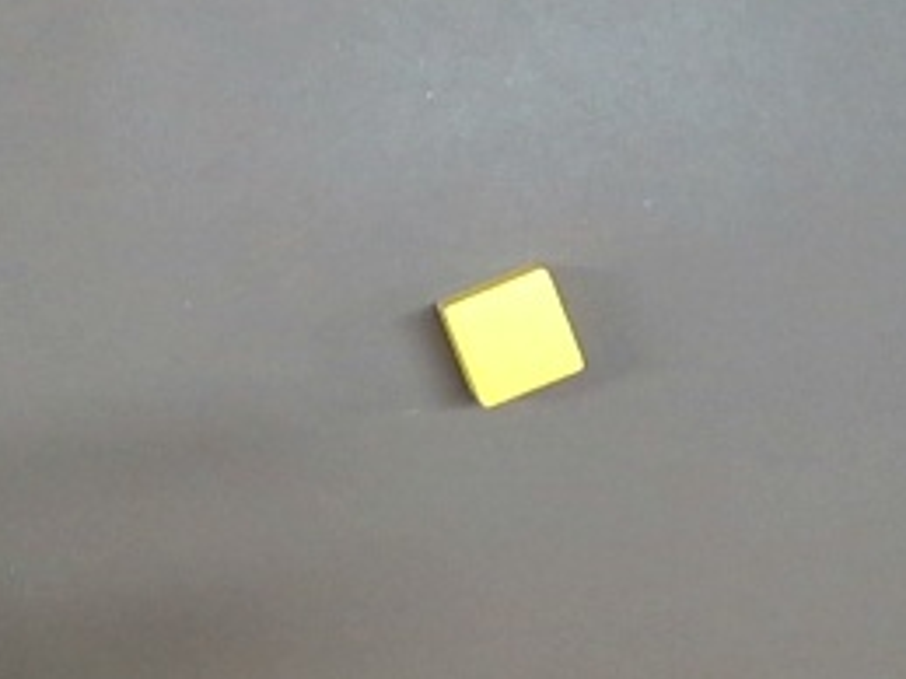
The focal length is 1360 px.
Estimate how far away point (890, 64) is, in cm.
64.0
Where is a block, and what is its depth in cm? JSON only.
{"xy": [508, 327], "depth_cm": 61.9}
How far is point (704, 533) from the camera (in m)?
0.67
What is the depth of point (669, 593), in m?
0.68
